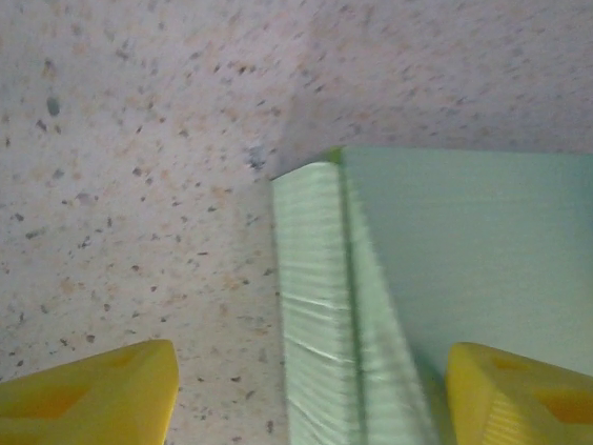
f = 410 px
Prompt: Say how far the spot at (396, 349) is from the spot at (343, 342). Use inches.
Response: 0.6 inches

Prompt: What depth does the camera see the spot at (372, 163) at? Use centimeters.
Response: 12.0 centimeters

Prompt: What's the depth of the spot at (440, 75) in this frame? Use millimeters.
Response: 190 millimeters

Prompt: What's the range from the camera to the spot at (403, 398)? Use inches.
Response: 3.9 inches

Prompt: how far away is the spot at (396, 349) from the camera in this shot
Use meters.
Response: 0.100 meters

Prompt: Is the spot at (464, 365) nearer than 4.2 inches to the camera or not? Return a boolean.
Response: True

